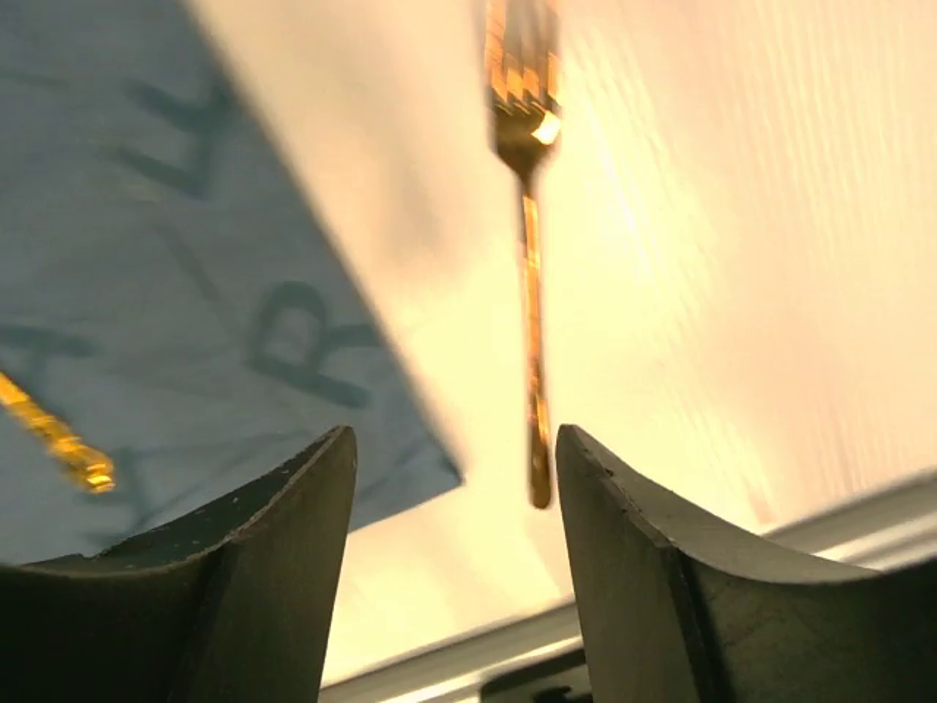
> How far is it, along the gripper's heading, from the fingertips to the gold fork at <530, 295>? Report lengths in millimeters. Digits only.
85
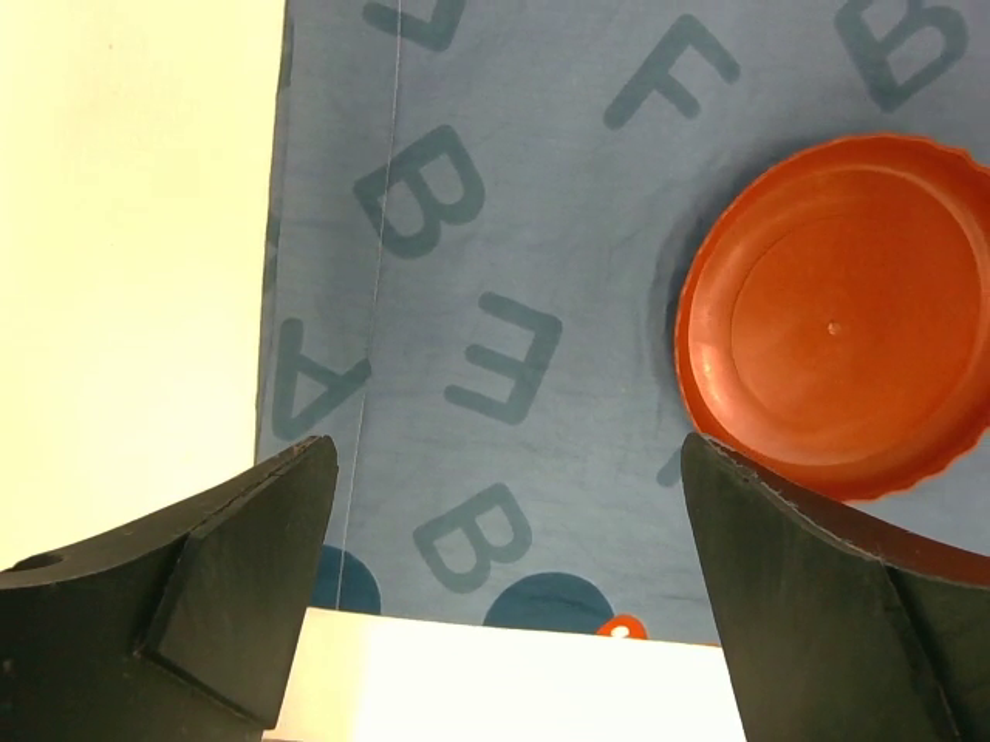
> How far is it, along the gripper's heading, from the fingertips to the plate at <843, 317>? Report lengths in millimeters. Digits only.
132
